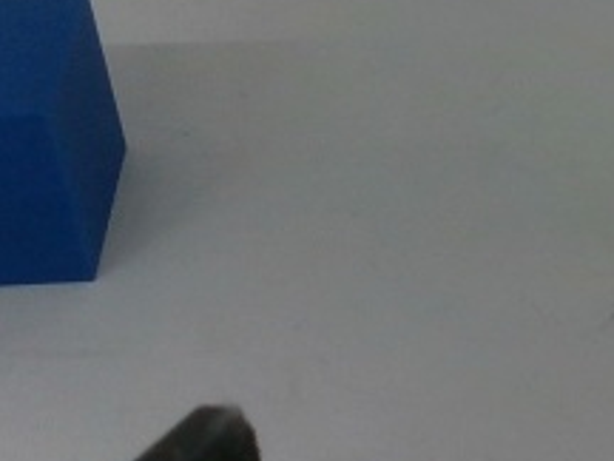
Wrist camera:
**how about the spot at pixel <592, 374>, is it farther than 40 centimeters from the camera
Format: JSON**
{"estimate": false}

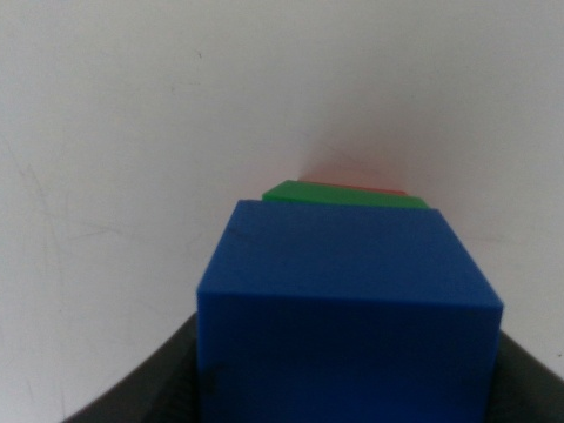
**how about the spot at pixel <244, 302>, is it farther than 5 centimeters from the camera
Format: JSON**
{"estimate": true}

